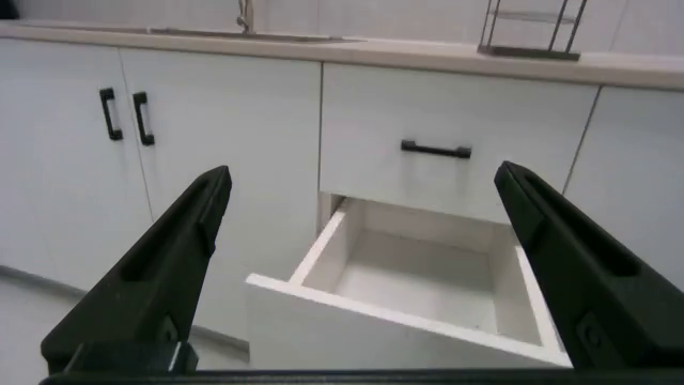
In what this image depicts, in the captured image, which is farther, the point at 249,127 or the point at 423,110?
the point at 249,127

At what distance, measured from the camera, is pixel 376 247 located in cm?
75.7

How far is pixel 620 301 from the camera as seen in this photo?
0.072 m

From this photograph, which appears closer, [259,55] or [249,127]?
[259,55]

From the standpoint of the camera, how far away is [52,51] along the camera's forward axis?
665 mm

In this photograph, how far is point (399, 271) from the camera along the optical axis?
70.1 cm

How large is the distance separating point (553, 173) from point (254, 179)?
483 mm

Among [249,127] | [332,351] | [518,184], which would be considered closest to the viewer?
[518,184]

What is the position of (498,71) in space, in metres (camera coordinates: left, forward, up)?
(-0.207, 0.457, 0.167)

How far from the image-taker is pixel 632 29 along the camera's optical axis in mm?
894

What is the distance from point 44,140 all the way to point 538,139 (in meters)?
0.963

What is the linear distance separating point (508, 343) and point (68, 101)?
863 mm

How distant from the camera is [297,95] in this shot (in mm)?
561

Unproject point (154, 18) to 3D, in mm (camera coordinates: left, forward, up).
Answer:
(640, 1204, 622)

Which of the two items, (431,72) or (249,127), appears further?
(249,127)

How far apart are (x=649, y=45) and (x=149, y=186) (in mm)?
1257

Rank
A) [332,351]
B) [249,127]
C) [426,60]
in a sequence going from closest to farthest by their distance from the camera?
[332,351], [426,60], [249,127]

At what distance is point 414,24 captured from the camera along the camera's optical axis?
100.1 cm

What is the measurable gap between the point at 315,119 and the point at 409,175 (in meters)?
0.177

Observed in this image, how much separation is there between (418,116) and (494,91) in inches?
4.22

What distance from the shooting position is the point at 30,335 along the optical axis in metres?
0.909

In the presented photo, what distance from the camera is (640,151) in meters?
0.463

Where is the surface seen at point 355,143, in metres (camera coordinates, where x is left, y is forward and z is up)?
(-0.024, 0.567, 0.089)
